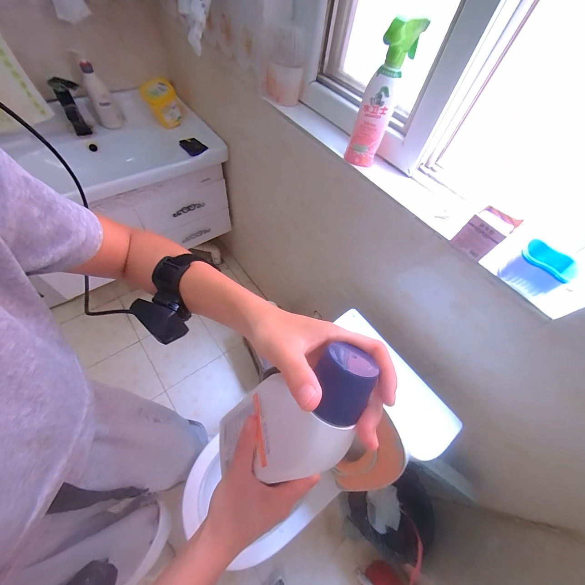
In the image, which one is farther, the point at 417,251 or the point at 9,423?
the point at 417,251

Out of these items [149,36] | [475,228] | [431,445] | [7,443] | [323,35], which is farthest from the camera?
[149,36]

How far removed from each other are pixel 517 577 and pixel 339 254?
2.857 ft

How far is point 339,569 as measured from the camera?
3.007 feet

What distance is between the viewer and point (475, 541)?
2.399 ft

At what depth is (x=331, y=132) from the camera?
0.66 meters

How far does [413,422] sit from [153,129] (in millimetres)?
1362

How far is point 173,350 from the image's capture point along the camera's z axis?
50.80 inches

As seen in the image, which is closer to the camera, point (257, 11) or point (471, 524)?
point (257, 11)

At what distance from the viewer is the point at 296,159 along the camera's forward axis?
74.6cm

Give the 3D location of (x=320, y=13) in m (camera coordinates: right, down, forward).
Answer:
(0.066, -0.656, 0.597)

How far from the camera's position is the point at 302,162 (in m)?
0.73

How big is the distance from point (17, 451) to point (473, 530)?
1116mm

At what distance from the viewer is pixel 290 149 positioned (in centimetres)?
74.3

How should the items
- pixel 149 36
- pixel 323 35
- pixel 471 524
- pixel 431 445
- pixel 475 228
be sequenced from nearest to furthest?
pixel 475 228
pixel 431 445
pixel 323 35
pixel 471 524
pixel 149 36

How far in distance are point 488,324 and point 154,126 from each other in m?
1.34

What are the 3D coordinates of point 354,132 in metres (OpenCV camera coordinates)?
(0.131, -0.338, 0.535)

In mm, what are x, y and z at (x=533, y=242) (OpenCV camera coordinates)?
(391, -81, 411)

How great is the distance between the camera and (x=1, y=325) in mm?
183

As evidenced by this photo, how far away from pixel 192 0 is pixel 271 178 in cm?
45.3

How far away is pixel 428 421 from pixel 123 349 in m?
1.30

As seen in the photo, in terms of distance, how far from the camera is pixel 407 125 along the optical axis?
54.6 cm
